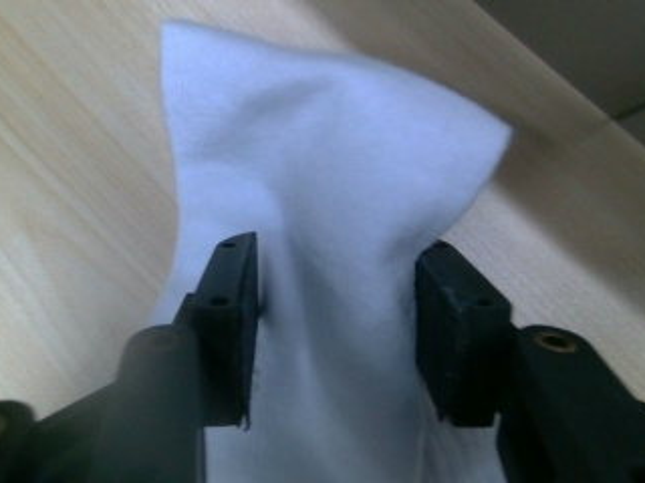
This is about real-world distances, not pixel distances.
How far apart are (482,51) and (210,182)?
0.266 ft

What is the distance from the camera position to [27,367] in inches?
4.84

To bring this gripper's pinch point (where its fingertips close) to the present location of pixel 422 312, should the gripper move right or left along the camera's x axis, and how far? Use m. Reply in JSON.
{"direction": "right", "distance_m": 0.019}

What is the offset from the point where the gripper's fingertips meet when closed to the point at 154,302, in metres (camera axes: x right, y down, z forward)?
(-0.049, 0.011, 0.009)

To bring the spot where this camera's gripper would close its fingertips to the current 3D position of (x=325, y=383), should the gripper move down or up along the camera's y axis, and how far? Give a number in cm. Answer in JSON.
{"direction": "down", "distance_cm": 2.5}

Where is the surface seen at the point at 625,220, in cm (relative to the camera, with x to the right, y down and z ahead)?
(7.8, -0.5, 11.8)

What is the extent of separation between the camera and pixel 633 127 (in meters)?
0.11

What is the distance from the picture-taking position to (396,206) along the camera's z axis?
0.286 feet

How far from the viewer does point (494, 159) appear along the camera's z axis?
8.6 centimetres

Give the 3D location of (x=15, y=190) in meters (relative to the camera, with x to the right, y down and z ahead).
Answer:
(-0.093, -0.015, 0.125)

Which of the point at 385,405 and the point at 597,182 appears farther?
the point at 597,182

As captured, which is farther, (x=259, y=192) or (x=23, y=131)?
(x=23, y=131)

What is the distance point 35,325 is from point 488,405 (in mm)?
122

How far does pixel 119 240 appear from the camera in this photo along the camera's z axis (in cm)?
12.3

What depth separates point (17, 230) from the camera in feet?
0.41

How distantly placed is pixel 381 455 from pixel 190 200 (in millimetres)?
78

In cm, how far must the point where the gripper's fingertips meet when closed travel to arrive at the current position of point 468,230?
4.0

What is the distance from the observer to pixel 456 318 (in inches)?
2.86

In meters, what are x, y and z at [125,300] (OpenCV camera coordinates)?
(-0.057, 0.017, 0.122)

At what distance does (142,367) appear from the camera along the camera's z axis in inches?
2.40

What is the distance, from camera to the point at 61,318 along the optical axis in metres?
0.12

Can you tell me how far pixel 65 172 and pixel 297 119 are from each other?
0.252 feet

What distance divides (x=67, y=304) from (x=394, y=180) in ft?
0.33

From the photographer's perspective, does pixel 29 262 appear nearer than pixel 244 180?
No

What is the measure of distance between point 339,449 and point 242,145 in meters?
0.07
